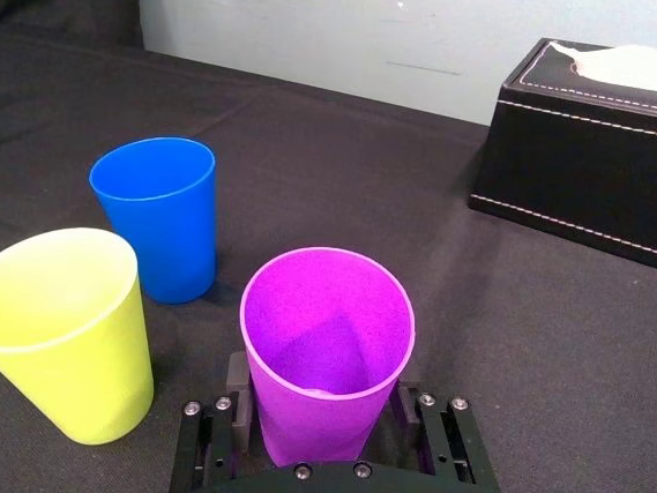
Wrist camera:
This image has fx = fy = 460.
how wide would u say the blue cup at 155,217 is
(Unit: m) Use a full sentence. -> The estimated width of the blue cup at 155,217 is 0.054 metres.
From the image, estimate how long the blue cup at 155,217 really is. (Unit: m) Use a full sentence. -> The maximum extent of the blue cup at 155,217 is roughly 0.092 metres.
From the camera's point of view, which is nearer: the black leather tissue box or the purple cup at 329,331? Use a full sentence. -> Of the black leather tissue box and the purple cup at 329,331, the lower depth value goes to the purple cup.
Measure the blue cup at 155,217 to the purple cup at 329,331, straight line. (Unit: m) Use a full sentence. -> The estimated distance from the purple cup at 329,331 to the blue cup at 155,217 is 0.101 metres.
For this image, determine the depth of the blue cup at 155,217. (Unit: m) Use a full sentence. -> The z-distance from the camera to the blue cup at 155,217 is 0.221 metres.
